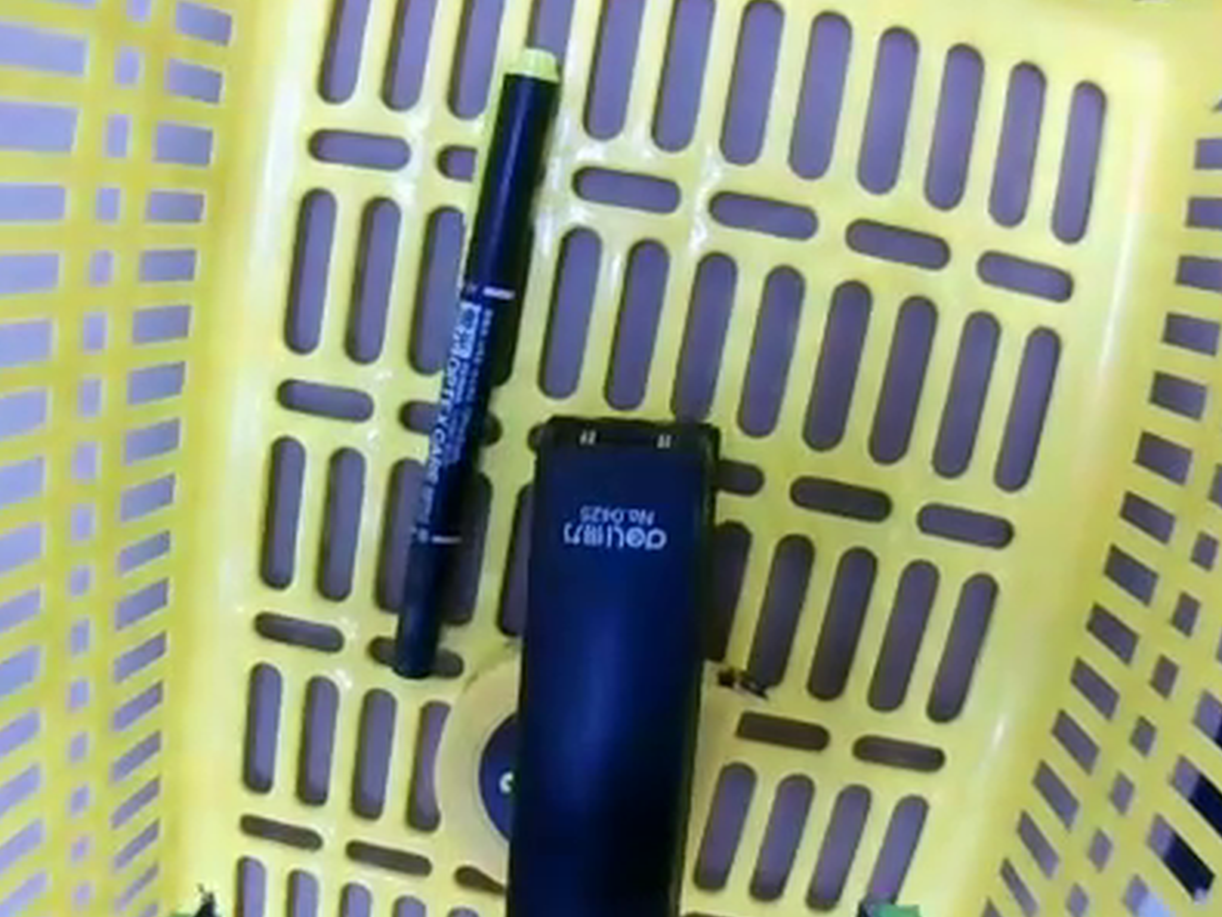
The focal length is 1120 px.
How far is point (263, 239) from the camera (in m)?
0.22
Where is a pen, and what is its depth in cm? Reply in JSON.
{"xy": [516, 143], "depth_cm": 20.2}
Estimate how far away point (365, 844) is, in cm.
26.6
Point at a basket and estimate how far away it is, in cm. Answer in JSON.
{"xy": [1038, 171], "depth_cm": 19.9}
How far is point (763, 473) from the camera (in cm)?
22.6
